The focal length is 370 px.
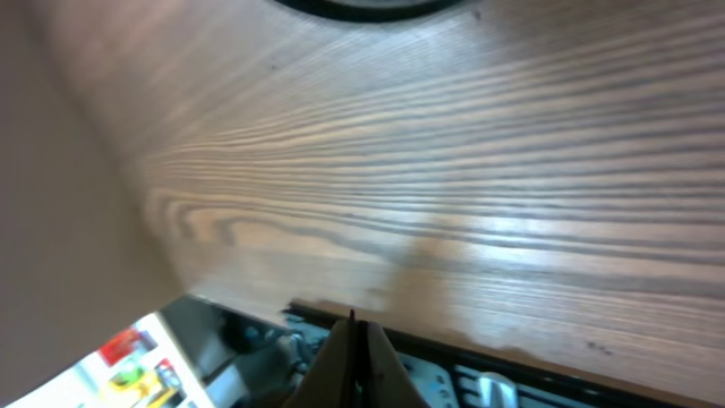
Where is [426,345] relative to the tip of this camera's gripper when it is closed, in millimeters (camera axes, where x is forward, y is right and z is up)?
(246, 63, -97)

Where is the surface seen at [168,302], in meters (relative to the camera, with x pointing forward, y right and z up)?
(0.753, -0.393, -0.204)

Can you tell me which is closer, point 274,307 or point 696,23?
point 696,23

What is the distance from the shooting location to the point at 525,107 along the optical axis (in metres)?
0.199

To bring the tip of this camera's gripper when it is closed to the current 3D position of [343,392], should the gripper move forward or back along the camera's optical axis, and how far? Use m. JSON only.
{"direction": "back", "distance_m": 0.033}

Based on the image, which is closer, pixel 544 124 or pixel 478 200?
pixel 544 124

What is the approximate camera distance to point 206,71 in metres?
0.360

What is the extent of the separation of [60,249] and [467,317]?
0.676 m

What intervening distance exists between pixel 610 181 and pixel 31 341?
32.09 inches

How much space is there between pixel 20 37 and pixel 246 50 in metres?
0.546

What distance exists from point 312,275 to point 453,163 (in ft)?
0.792

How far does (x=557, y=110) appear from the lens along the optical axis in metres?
0.190

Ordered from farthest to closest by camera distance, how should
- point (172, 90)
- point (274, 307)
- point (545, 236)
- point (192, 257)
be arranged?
point (192, 257)
point (274, 307)
point (172, 90)
point (545, 236)

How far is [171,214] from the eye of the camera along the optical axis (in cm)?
60.6

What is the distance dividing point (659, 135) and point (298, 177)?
10.54 inches

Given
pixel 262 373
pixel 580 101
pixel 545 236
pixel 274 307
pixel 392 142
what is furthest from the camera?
pixel 262 373

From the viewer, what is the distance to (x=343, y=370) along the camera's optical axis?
0.220 ft

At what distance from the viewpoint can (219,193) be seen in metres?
0.466

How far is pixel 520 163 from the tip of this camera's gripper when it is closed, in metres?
0.164

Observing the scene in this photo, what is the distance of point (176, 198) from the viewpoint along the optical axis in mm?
563

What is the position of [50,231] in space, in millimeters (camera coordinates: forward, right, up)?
(609, -516, -48)

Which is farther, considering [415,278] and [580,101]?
[415,278]

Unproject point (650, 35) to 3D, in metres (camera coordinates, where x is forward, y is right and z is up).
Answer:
(0.155, 0.125, 0.072)

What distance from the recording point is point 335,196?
330mm

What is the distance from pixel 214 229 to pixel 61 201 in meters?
0.317

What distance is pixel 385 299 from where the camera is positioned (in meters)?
0.359

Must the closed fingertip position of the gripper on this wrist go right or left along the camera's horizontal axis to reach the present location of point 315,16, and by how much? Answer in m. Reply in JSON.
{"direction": "left", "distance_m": 0.030}
